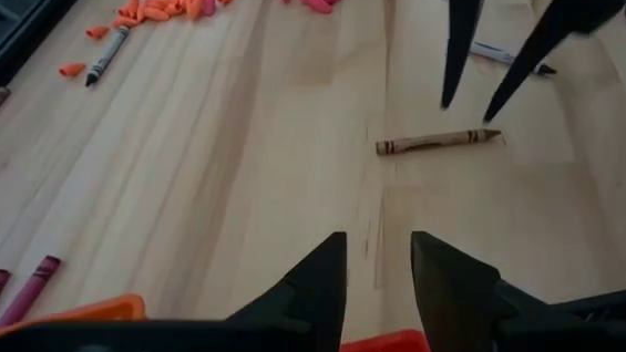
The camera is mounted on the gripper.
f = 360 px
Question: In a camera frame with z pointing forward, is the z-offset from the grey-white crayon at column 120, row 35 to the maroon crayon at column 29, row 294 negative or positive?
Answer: negative

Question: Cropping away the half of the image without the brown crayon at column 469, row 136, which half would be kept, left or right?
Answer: right

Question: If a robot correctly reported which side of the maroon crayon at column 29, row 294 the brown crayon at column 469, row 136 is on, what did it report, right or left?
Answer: right

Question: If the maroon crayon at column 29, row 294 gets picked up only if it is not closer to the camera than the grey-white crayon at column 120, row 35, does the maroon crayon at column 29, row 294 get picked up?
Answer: no

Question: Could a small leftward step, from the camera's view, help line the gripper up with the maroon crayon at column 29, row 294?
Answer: yes

